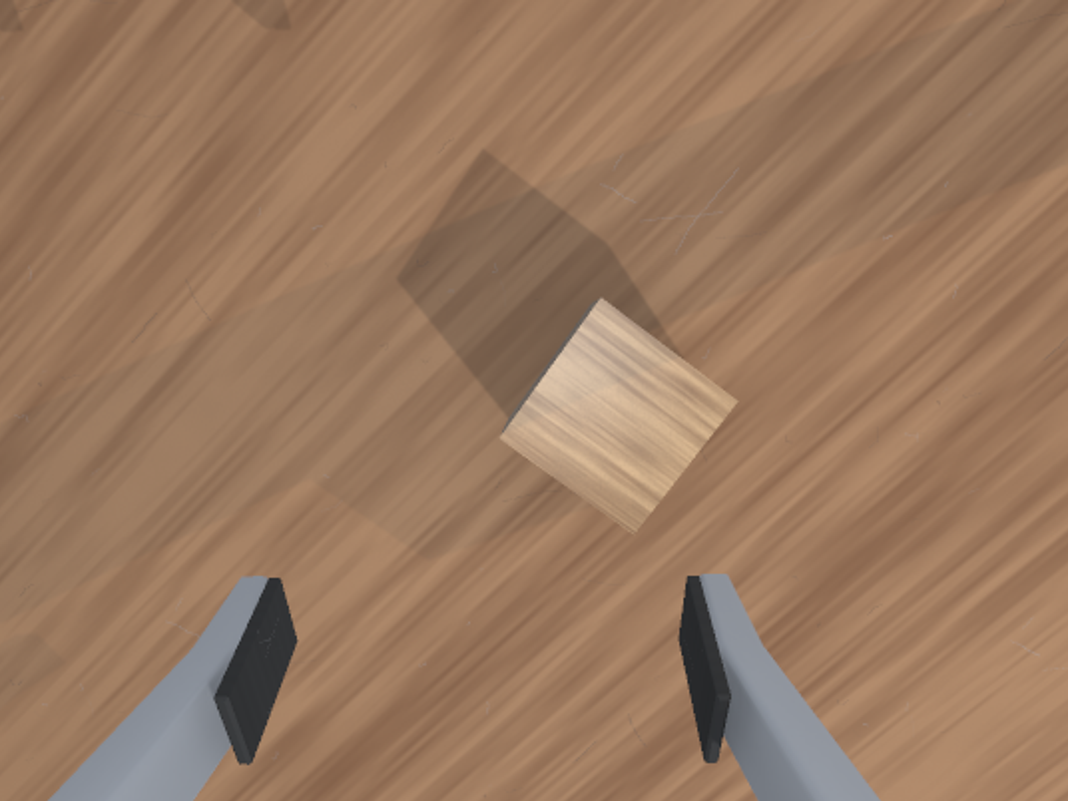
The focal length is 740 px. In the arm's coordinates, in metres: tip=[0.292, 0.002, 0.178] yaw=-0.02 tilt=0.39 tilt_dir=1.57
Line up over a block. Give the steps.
Block: pixel (616, 415)
Where the gripper would land: (519, 461)
Offset right in the image ≈ 0.030 m
Offset up in the image ≈ 0.022 m
Image right, in the arm's axes = (cos(yaw), sin(yaw)) = (cos(-0.02), sin(-0.02)) = (1.000, -0.020)
Image up, in the arm's axes = (-sin(yaw), cos(yaw)) = (0.020, 1.000)
Move = offset right * image right + offset up * image up = 0.030 * (1.000, -0.020) + 0.022 * (0.020, 1.000) = (0.030, 0.021) m
New position = tip + move = (0.292, 0.002) + (0.030, 0.021) = (0.322, 0.023) m
Length of the move = sqrt(0.030^2 + 0.021^2) = 0.037 m
Already lined up (within 0.02 m)? 0.037 >= 0.02, so no
